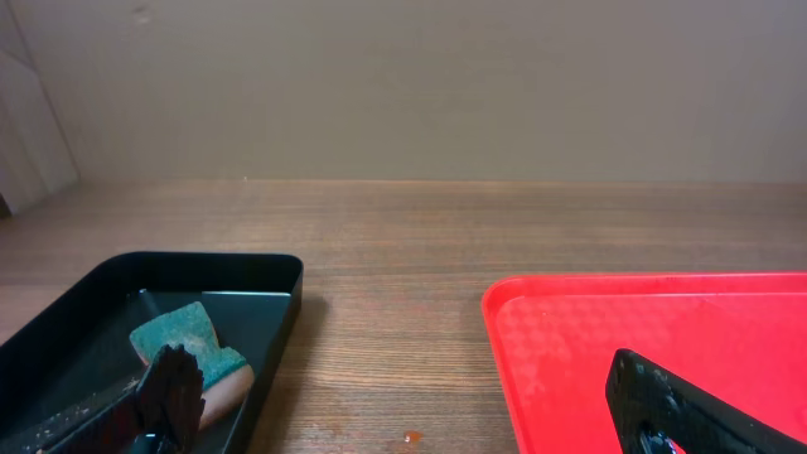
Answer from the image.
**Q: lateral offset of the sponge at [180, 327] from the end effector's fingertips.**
left: 16.5 centimetres

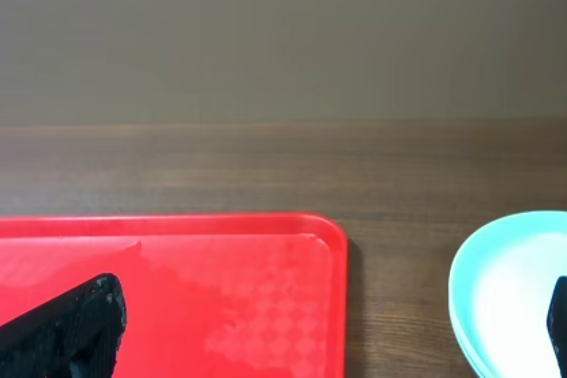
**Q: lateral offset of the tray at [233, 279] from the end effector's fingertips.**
left: 8.4 centimetres

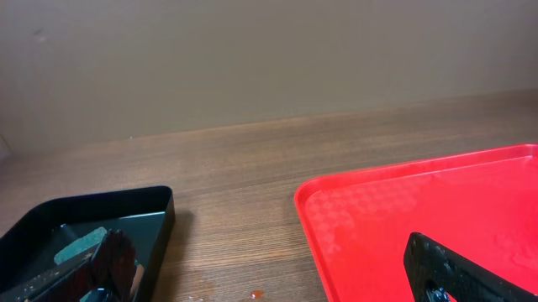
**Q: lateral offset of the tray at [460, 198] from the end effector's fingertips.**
right: 24.2 centimetres

